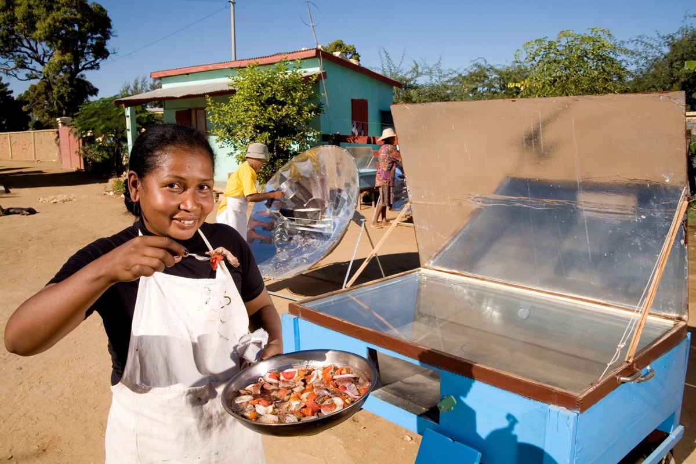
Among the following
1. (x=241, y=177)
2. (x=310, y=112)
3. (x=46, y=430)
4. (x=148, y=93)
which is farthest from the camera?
(x=148, y=93)

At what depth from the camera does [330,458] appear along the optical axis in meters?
2.85

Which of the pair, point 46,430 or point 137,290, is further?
point 46,430

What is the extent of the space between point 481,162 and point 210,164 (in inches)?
94.1

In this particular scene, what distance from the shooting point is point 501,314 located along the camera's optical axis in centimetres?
325

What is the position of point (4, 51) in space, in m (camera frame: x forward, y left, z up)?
(27.19, 18.55, 9.77)

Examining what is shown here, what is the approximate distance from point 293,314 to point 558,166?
1.82 meters

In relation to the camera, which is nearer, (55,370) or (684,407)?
(684,407)

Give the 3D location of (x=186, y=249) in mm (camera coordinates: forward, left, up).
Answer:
(1471, 473, -50)

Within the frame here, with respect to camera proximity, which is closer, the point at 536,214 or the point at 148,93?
the point at 536,214

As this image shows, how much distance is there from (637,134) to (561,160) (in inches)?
19.2

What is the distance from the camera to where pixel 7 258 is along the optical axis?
7328 mm

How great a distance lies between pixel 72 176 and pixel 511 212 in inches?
783

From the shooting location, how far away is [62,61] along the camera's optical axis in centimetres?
2628

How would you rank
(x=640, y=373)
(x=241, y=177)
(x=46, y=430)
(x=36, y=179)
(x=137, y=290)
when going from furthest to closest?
(x=36, y=179), (x=241, y=177), (x=46, y=430), (x=640, y=373), (x=137, y=290)

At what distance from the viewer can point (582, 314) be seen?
300 cm

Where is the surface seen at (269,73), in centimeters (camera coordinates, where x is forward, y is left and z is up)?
(1105, 173, 349)

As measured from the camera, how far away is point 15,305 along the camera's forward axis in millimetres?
5328

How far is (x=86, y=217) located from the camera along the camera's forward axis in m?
10.7

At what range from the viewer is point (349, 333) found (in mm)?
2508

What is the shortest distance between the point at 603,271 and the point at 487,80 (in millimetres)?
17237

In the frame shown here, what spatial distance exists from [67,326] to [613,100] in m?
2.62

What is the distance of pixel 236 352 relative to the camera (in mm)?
1538
